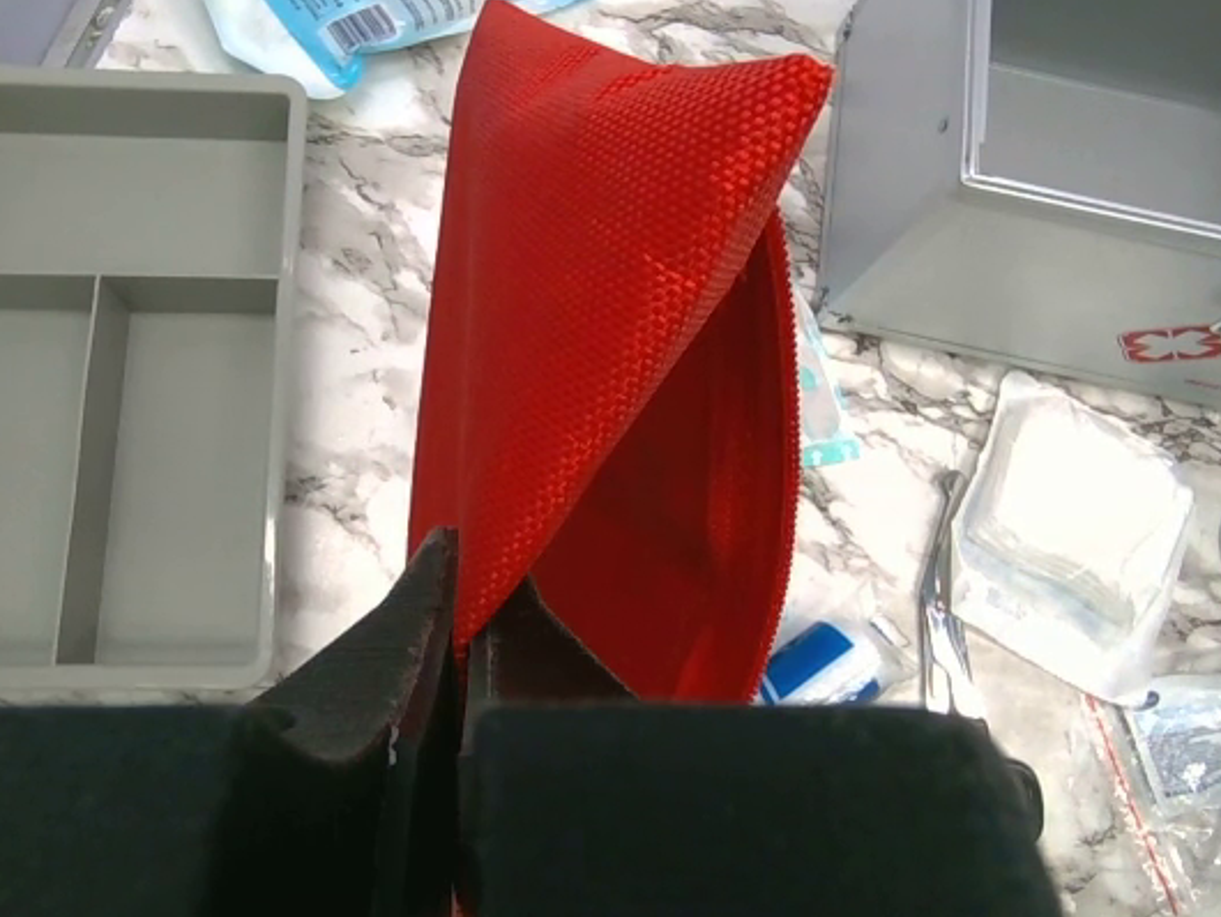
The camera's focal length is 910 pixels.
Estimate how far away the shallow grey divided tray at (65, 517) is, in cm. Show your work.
Physical size ≈ 23.7 cm
Edge pixels: (48, 688), (87, 72)
Size in the image = √((87 - 48)² + (688 - 72)²) = 617 px
Depth = focal length · physical size / size in the image = 910 · 23.7 / 617 = 35.0 cm
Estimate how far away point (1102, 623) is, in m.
0.363
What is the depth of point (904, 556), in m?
0.365
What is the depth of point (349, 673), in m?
0.087
